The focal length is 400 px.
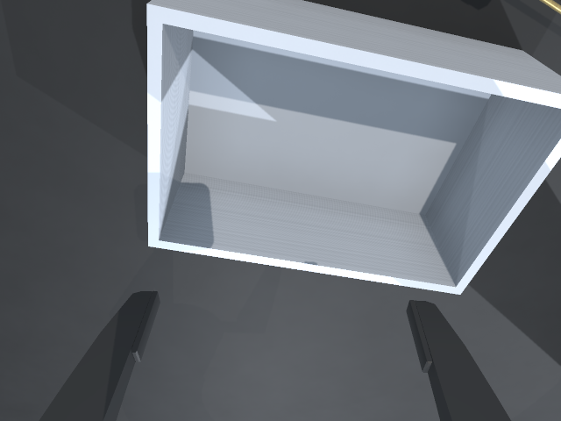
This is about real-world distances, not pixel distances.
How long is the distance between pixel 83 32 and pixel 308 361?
1.279 feet

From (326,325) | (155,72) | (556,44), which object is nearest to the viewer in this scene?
(155,72)

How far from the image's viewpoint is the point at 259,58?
25.1 centimetres

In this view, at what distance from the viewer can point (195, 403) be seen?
532 millimetres

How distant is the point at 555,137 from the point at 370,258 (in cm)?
12.4

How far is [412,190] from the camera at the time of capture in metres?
0.31

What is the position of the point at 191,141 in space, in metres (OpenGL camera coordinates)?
(-0.064, 0.049, -0.288)

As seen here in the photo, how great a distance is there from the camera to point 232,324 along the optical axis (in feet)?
1.39

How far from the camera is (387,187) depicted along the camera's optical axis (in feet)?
1.01

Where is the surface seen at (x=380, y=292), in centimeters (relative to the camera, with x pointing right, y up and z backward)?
(9.7, -7.9, -38.9)

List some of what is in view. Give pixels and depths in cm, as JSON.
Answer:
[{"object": "bin", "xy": [339, 140], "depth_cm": 28.5}]

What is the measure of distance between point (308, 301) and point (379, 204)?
133 mm

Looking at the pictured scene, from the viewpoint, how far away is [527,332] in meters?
0.42

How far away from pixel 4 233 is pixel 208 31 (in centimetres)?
29.3

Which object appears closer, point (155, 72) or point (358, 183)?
point (155, 72)

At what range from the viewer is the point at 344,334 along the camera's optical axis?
0.43 m

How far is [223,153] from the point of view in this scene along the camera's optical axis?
29.4 centimetres

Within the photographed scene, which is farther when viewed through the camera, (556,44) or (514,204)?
(556,44)
